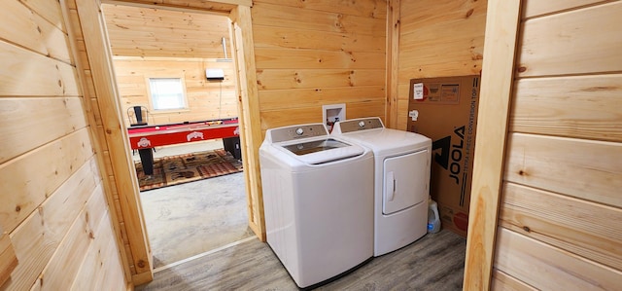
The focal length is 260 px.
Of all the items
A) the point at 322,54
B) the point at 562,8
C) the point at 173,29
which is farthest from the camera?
the point at 173,29

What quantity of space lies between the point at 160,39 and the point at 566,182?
6509 mm

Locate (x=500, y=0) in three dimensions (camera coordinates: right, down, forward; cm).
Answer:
(55, -42, 75)

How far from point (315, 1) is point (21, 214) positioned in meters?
2.16

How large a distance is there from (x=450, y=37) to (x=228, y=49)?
17.1ft

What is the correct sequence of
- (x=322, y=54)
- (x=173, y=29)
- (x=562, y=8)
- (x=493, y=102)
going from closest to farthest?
(x=562, y=8)
(x=493, y=102)
(x=322, y=54)
(x=173, y=29)

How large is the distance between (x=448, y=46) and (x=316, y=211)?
5.77 ft

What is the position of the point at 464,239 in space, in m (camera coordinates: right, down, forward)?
(1.28, 0.79, 2.14)

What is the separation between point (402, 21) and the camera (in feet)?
8.12

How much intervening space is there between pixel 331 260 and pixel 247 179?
3.52 feet

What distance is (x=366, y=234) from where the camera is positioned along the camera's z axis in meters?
1.86

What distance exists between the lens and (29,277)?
0.64 m

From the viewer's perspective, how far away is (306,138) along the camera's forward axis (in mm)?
2098

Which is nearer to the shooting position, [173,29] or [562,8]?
[562,8]

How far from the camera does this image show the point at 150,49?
17.9 feet

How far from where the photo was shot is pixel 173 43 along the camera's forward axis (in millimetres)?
5551

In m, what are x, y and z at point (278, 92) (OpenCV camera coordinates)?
(-0.27, -0.43, 2.10)

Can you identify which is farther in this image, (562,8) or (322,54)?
(322,54)

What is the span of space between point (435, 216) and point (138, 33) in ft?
20.1

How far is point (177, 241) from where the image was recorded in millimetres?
2342

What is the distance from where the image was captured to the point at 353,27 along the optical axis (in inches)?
93.3

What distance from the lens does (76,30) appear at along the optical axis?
142 centimetres

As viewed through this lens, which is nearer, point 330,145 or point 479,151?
point 479,151
